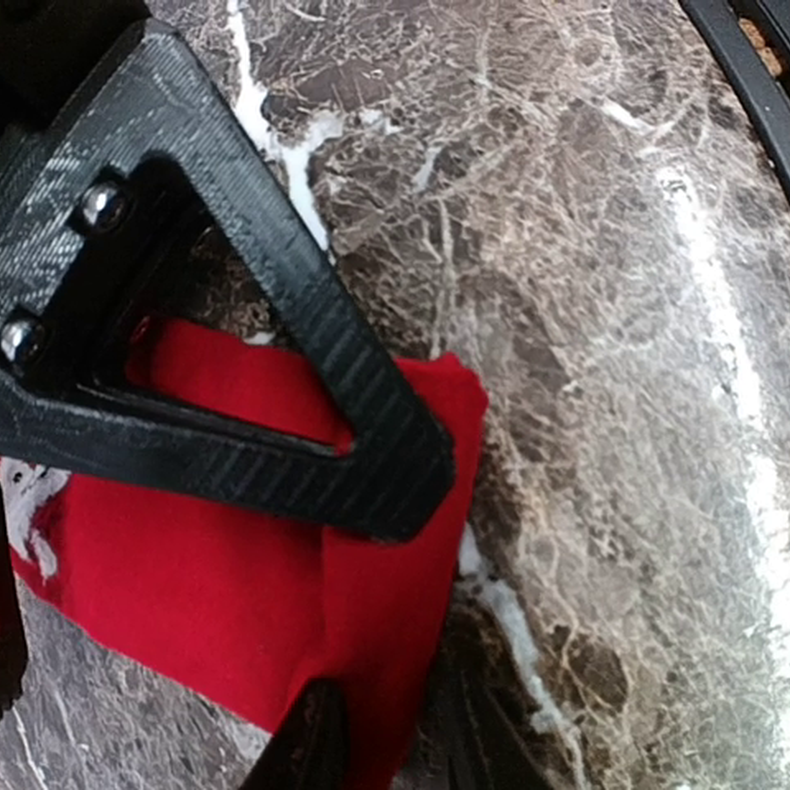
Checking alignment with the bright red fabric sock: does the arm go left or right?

left

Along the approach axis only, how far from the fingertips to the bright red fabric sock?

2.2 cm

